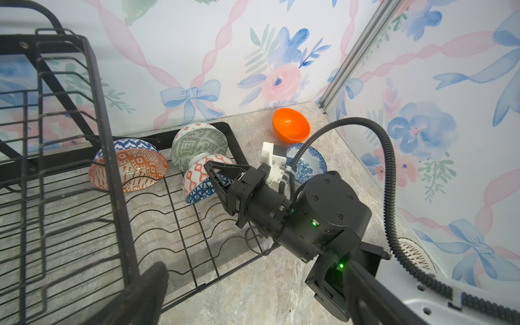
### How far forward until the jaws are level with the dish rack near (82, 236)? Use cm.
16 cm.

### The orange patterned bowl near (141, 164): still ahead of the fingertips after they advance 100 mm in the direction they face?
Yes.

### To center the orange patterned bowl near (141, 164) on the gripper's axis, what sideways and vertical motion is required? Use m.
Left: 0.23 m / down: 0.07 m.

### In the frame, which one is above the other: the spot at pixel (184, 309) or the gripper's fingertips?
The gripper's fingertips.

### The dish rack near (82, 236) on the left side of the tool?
Yes.

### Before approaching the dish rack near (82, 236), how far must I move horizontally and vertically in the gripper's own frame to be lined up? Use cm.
Left: 28 cm / down: 14 cm.

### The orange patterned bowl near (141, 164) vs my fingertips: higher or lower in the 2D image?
Higher.

